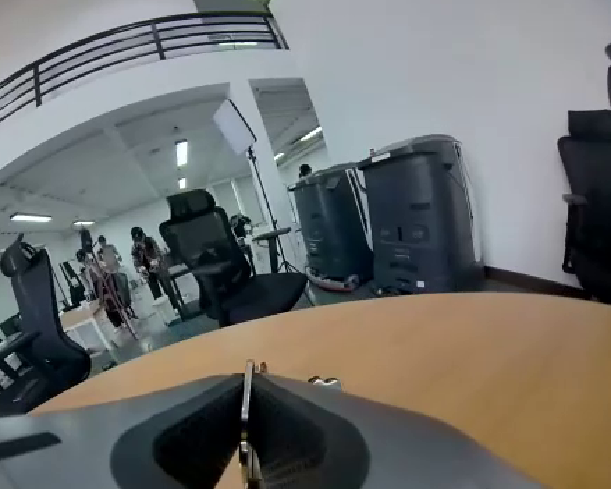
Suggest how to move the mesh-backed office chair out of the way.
Hold the backrest and push gently
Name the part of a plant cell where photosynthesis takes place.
The chloroplast
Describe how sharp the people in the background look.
They look small and rather blurry, with little fine detail.
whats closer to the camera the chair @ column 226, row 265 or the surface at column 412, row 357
the surface at column 412, row 357
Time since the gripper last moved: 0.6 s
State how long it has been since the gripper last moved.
The gripper last moved 0.6 s ago.
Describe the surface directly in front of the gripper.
It is a smooth, light brown tabletop with a curved edge.
